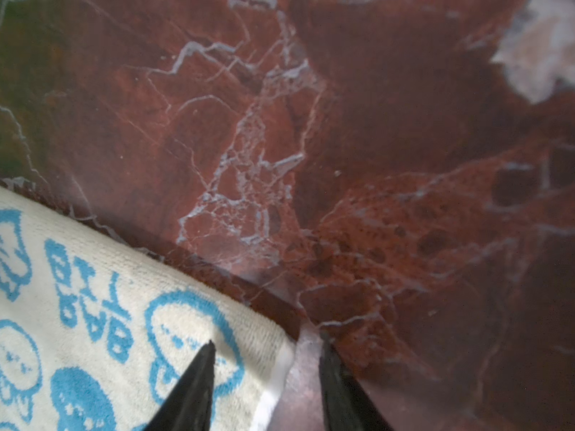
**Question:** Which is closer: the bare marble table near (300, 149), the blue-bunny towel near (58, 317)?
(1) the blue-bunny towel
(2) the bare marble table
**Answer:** (2) the bare marble table

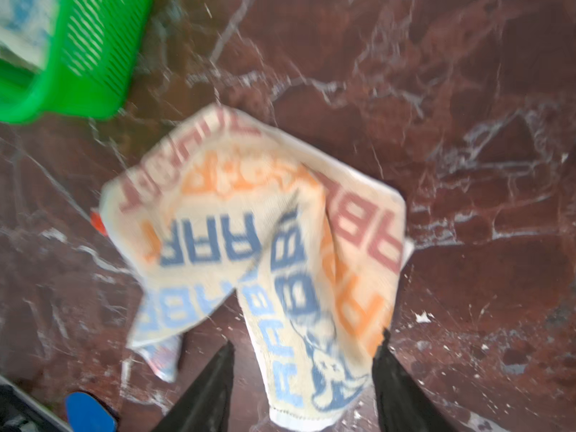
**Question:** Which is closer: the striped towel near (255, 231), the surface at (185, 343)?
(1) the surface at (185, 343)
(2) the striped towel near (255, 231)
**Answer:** (2) the striped towel near (255, 231)

